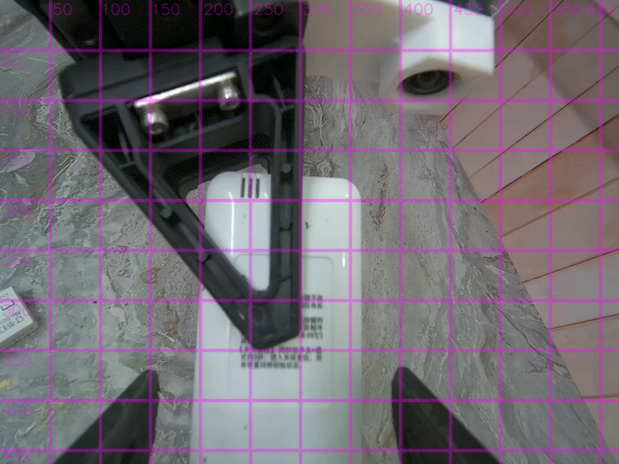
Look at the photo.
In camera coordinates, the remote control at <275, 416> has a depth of 8.6 cm.
